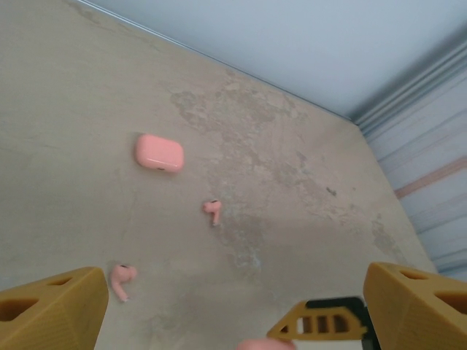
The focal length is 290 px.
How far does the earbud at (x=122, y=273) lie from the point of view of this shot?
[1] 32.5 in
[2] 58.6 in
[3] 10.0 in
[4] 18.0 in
[3] 10.0 in
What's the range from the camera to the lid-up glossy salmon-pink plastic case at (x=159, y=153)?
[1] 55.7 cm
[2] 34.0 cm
[2] 34.0 cm
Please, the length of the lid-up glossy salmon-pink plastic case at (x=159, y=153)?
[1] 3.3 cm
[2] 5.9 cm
[2] 5.9 cm
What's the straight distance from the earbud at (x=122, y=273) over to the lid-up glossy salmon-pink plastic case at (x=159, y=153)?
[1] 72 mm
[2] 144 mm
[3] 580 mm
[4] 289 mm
[2] 144 mm
